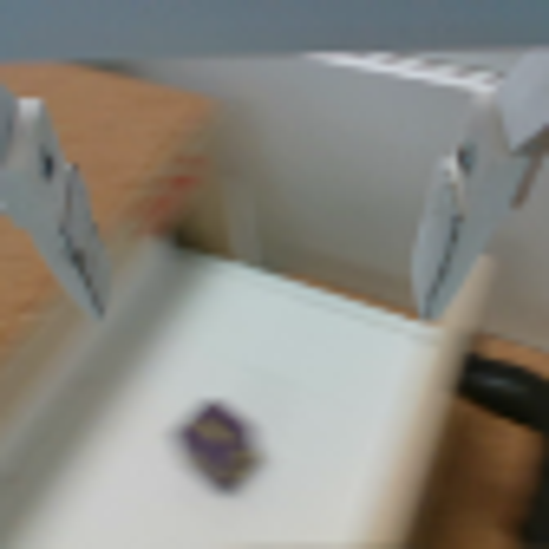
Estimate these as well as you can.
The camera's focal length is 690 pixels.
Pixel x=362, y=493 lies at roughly 17 in from the camera.
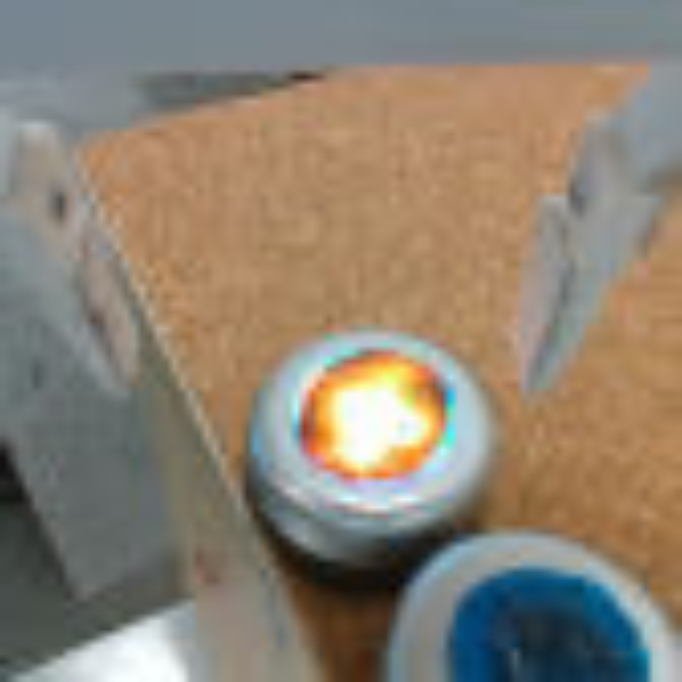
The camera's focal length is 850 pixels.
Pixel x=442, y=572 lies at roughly 8 in from the camera.
